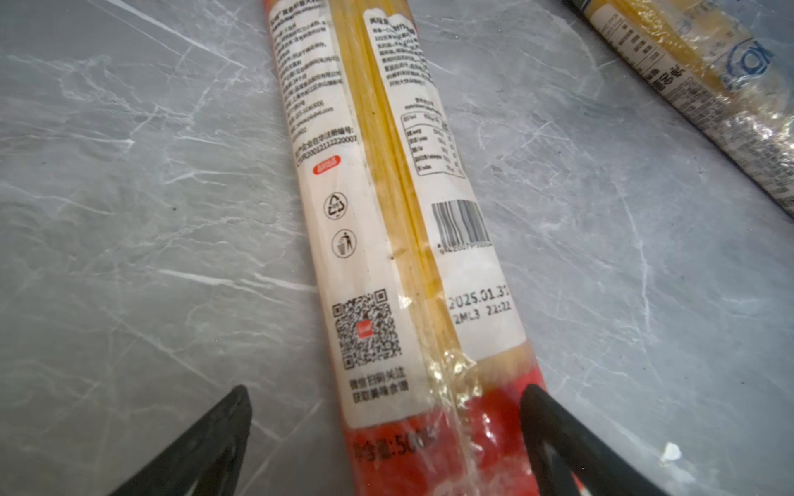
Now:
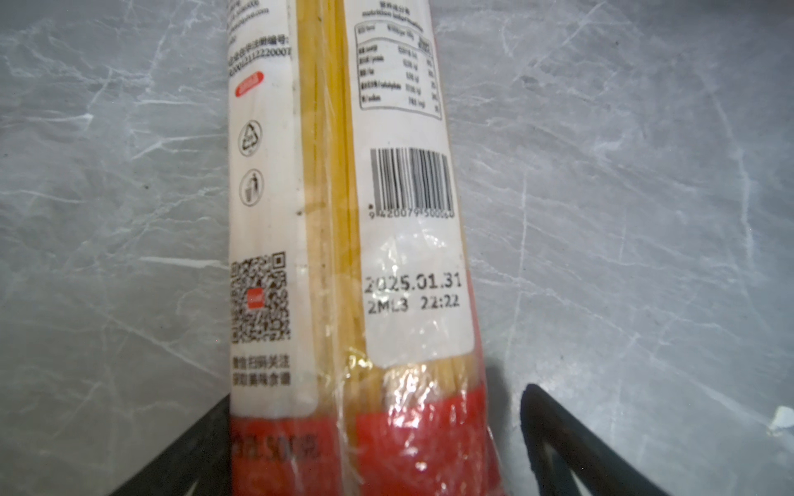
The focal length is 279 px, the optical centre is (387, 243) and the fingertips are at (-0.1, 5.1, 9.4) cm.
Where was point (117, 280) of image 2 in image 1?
[133, 287]
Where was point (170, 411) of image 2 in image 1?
[166, 415]
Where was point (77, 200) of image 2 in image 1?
[107, 211]
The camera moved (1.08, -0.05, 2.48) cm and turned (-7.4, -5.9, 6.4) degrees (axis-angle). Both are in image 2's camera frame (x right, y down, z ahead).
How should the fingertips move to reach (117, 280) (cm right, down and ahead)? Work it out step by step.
Match in image 1: (133, 287)
Lens distortion: small
Without the rotation = (133, 287) rotated by (7.4, 5.9, -6.4) degrees = (189, 272)
Shift in x = 189 - 117 = 72 px
Pixels from centre = 189 - 387 = -198 px
Depth = (focal length * move right - pixels from centre * move ahead) / shift = (279 * 1.08 - (-198) * 2.48) / 72 = (301.32 - (-491.04)) / 72 = 792.36 / 72 = 11.0 cm
Right of the camera = (x - centre x) * depth / focal length = (117 - 387) * 11.0 / 279 = -10.6 cm
Down from the camera = (y - centre y) * depth / focal length = (280 - 243) * 11.0 / 279 = 1.5 cm
Offset = (right, down, depth) - fingertips = (-10.6, 1.5, 11.0) - (-0.1, 5.1, 9.4) = (-10.5, -3.6, 1.6) cm
Between the fingers? no
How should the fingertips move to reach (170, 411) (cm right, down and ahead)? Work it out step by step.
Match in image 1: (166, 415)
Lens distortion: small
Without the rotation = (166, 415) rotated by (7.4, 5.9, -6.4) degrees = (238, 378)
Shift in x = 238 - 170 = 68 px
Pixels from centre = 238 - 387 = -149 px
Depth = (focal length * move right - pixels from centre * move ahead) / shift = (279 * 1.08 - (-149) * 2.48) / 68 = (301.32 - (-369.52)) / 68 = 670.84 / 68 = 9.9 cm
Right of the camera ≈ -7.7 cm
Down from the camera ≈ 5.6 cm
Offset = (right, down, depth) - fingertips = (-7.7, 5.6, 9.9) - (-0.1, 5.1, 9.4) = (-7.6, 0.5, 0.5) cm
Between the fingers? no
